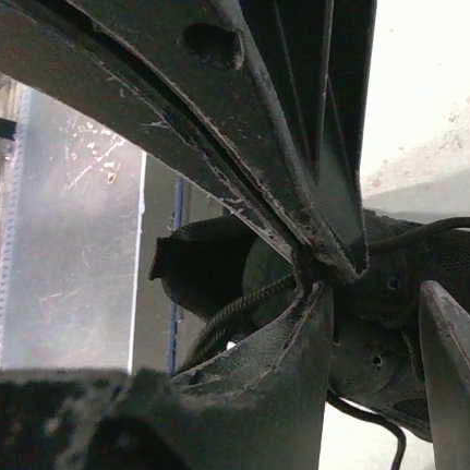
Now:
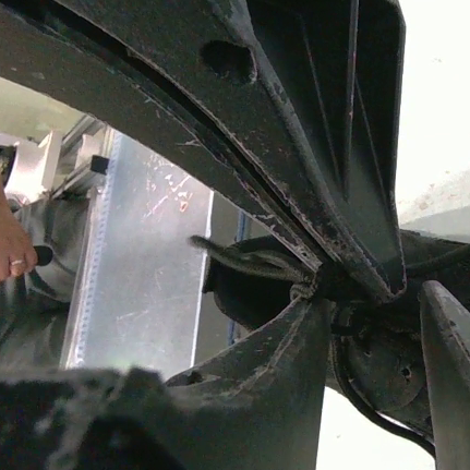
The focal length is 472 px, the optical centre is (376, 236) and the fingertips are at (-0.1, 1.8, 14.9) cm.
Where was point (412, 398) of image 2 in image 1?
[382, 386]
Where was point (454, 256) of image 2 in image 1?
[414, 236]
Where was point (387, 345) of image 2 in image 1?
[358, 333]
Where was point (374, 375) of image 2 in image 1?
[342, 363]
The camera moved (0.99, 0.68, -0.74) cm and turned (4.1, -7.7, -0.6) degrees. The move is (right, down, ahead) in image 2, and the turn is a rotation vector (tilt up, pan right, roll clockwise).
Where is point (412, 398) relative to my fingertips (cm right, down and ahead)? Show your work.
Same point in image 1: (382, 386)
Lens distortion: small
Corrected for the turn = (382, 386) rotated by (-4.1, 7.7, 0.6) degrees = (445, 426)
Shift in x = 445 - 412 = 33 px
Pixels from centre = 445 - 376 = 69 px
Depth = (focal length * move right - pixels from centre * move ahead) / shift = (472 * 0.99 - 69 * (-0.74)) / 33 = (467.28 - (-51.06)) / 33 = 518.34 / 33 = 15.7 cm
Right of the camera = (x - centre x) * depth / focal length = (412 - 376) * 15.7 / 472 = 1.2 cm
Down from the camera = (y - centre y) * depth / focal length = (398 - 236) * 15.7 / 472 = 5.4 cm
Offset = (right, down, depth) - fingertips = (1.2, 5.4, 15.7) - (-0.1, 1.8, 14.9) = (1.3, 3.6, 0.8) cm
Between the fingers? no
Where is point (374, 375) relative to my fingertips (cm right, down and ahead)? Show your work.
Same point in image 1: (342, 363)
Lens distortion: small
Corrected for the turn = (342, 363) rotated by (-4.1, 7.7, 0.6) degrees = (404, 400)
Shift in x = 404 - 374 = 30 px
Pixels from centre = 404 - 376 = 28 px
Depth = (focal length * move right - pixels from centre * move ahead) / shift = (472 * 0.99 - 28 * (-0.74)) / 30 = (467.28 - (-20.72)) / 30 = 488 / 30 = 16.3 cm
Right of the camera = (x - centre x) * depth / focal length = (374 - 376) * 16.3 / 472 = -0.1 cm
Down from the camera = (y - centre y) * depth / focal length = (375 - 236) * 16.3 / 472 = 4.8 cm
Offset = (right, down, depth) - fingertips = (-0.1, 4.8, 16.3) - (-0.1, 1.8, 14.9) = (0.0, 3.0, 1.4) cm
Between the fingers? no
